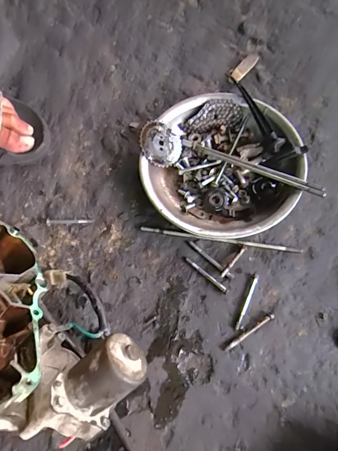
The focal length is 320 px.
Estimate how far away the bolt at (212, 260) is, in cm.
40.4
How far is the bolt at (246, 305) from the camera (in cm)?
38.6
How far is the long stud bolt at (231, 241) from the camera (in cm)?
41.7
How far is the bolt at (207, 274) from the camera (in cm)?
39.8
